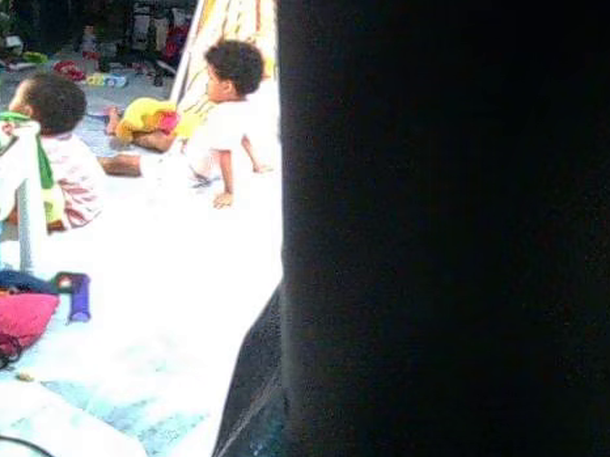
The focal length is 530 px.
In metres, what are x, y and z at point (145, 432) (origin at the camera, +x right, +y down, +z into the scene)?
(-0.291, 0.373, 1.018)

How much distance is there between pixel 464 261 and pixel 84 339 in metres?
1.243

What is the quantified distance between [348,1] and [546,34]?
0.077 ft

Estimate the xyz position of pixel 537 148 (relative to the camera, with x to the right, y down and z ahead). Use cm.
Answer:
(2.8, -1.0, 6.2)

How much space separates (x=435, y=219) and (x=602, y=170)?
0.021 metres

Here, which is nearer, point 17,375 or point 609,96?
point 609,96

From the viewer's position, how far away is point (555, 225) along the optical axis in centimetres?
6.5

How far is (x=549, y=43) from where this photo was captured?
59 mm

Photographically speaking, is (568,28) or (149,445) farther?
(149,445)

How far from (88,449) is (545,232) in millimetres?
1067

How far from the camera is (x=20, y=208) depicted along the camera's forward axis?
1192mm

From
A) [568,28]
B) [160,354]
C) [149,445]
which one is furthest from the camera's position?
[160,354]

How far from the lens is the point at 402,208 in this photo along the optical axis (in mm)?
67

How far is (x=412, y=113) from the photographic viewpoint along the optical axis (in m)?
0.063

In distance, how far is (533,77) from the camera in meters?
0.060

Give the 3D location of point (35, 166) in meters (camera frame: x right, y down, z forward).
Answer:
(-0.584, -0.135, 1.179)

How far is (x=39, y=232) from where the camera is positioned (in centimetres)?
124.5

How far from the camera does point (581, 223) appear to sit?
0.064 m

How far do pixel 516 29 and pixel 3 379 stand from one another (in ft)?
3.995

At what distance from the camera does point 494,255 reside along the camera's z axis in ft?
0.217

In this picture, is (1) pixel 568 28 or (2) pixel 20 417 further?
(2) pixel 20 417

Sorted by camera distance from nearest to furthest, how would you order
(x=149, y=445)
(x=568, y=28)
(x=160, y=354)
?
(x=568, y=28) → (x=149, y=445) → (x=160, y=354)

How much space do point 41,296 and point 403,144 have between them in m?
1.288
